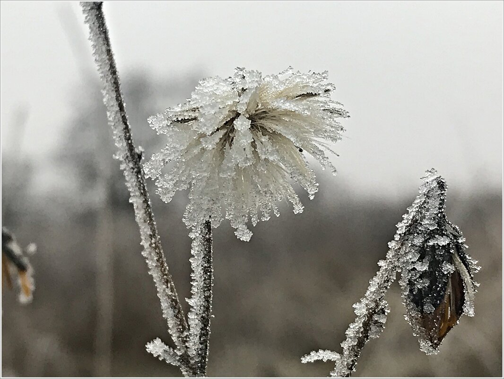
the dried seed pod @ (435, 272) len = 2.1 centimeters
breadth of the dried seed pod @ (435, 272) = 0.9 centimeters
